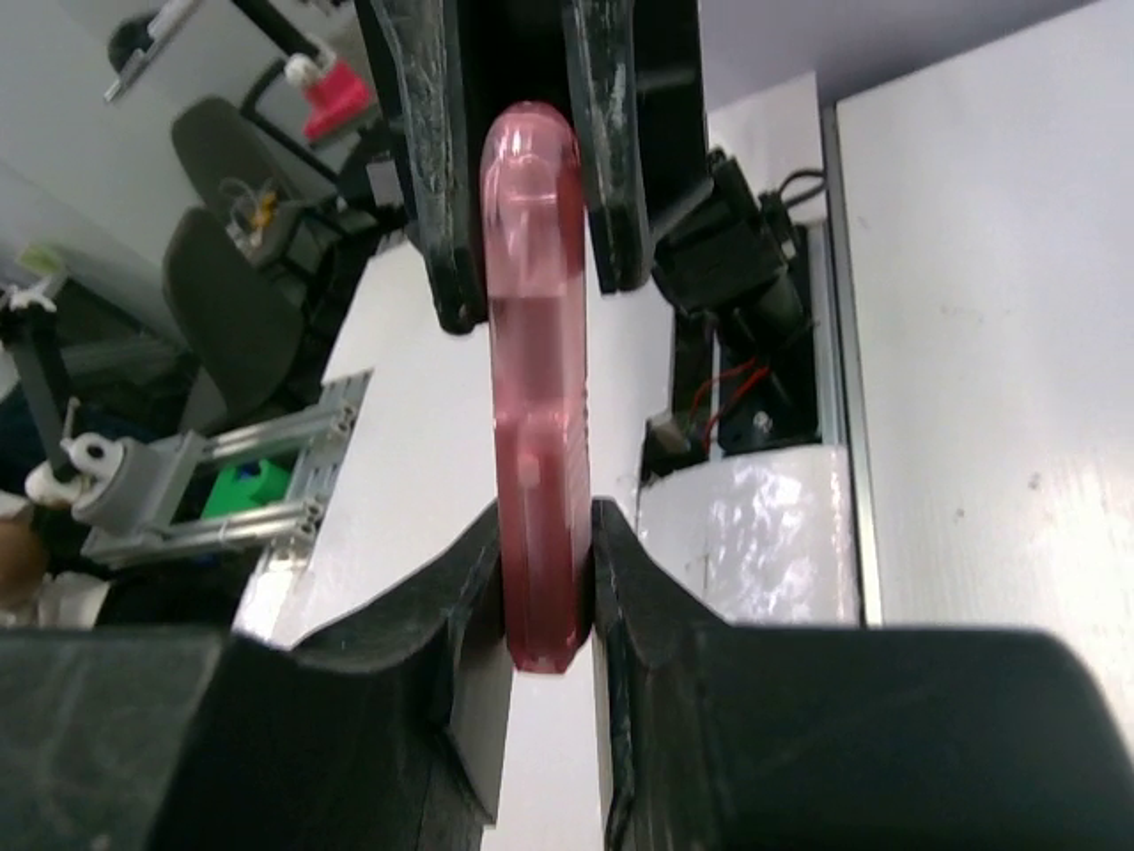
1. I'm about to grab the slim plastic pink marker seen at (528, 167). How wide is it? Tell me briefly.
Approximately 1.3 centimetres.
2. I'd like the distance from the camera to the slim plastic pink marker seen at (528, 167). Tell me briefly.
Roughly 8.8 centimetres.
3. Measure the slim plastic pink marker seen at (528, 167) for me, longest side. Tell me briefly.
About 8.4 centimetres.
